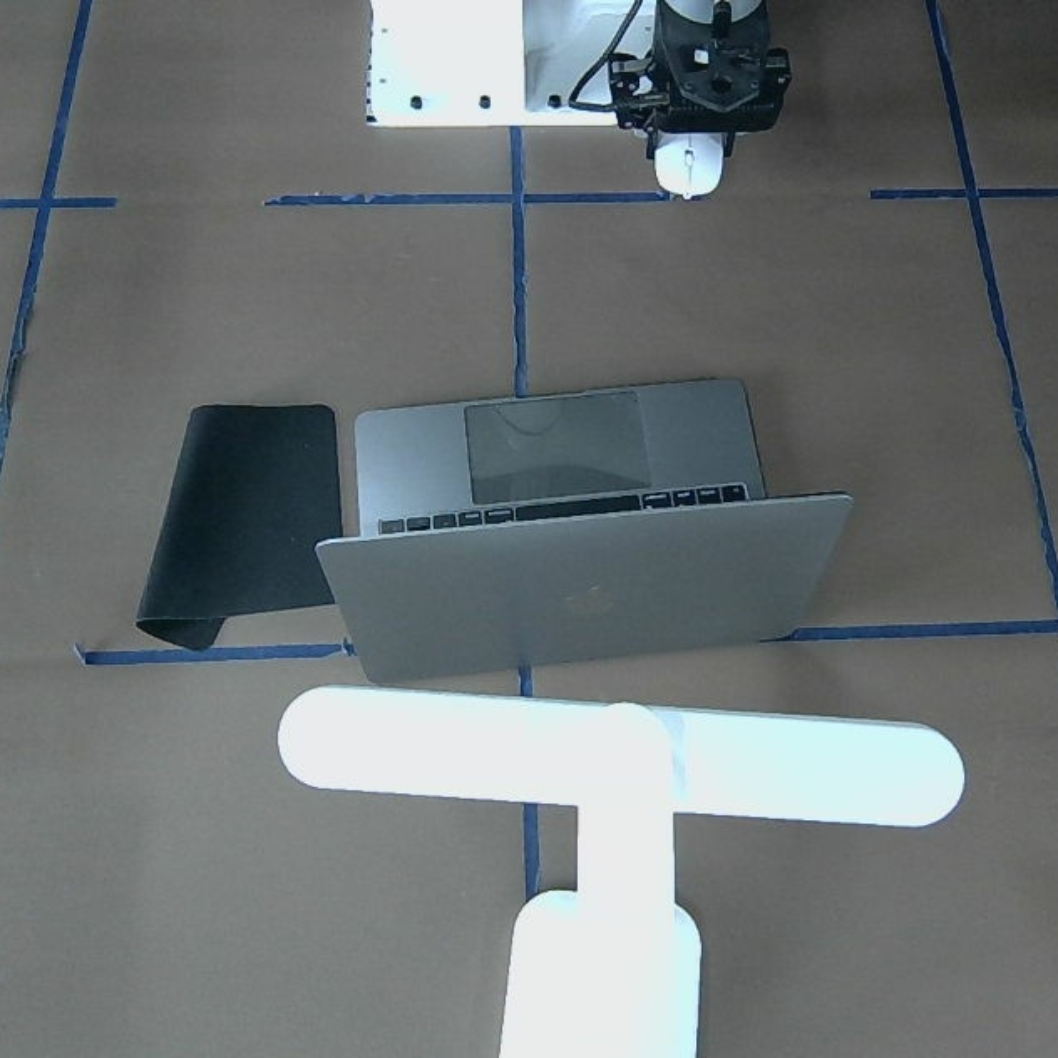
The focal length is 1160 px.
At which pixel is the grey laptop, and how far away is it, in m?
(566, 533), 0.652 m
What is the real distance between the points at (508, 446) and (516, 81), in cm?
34.2
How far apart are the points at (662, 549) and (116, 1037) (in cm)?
45.8
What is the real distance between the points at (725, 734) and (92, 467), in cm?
61.4
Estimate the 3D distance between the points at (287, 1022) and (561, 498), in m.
0.399
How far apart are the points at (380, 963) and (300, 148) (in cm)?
67.5
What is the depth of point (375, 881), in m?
0.765
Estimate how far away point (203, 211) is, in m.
0.973
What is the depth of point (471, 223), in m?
0.982
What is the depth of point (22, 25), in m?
1.057
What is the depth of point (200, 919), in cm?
75.1
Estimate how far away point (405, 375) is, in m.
0.922
